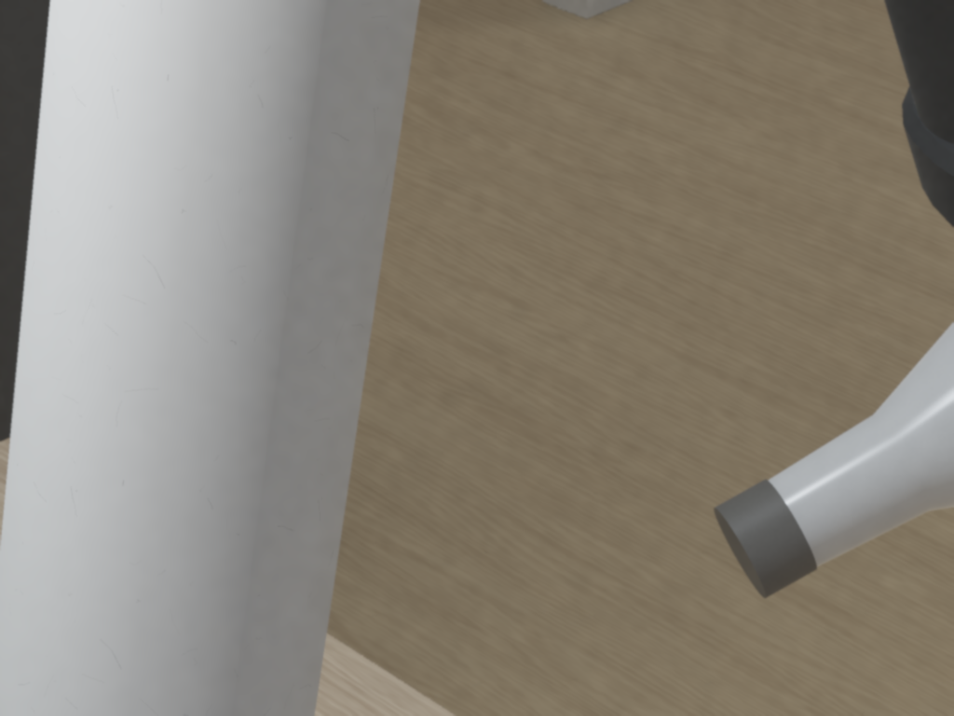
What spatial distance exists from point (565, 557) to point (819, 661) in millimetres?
292

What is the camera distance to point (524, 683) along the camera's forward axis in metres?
2.556

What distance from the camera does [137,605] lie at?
0.593m

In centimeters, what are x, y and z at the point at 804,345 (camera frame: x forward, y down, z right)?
(308.0, -1.4, 36.6)

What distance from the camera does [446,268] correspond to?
3.252 metres

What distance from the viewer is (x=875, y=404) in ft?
9.742

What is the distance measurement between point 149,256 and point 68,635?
0.093 meters

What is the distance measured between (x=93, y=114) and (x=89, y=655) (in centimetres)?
12.2

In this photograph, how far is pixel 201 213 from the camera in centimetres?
55.6

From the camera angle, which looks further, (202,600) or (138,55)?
(202,600)

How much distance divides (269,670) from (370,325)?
0.264 ft

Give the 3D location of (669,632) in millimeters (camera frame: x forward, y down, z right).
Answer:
(2620, 261, 183)

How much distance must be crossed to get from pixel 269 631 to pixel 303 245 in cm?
9.3

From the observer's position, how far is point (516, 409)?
297.4 cm

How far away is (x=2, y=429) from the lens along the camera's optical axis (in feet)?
7.418

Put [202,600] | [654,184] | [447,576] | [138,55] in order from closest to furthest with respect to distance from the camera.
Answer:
[138,55]
[202,600]
[447,576]
[654,184]

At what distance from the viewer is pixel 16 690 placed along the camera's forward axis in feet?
2.019

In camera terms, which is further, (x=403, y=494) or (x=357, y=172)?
(x=403, y=494)

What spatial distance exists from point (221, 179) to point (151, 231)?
0.062 feet

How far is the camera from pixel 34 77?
2.142 meters

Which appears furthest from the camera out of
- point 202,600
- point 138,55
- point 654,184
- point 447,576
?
point 654,184

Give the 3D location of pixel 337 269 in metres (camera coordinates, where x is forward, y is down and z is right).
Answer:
(0.576, -0.018, -0.029)
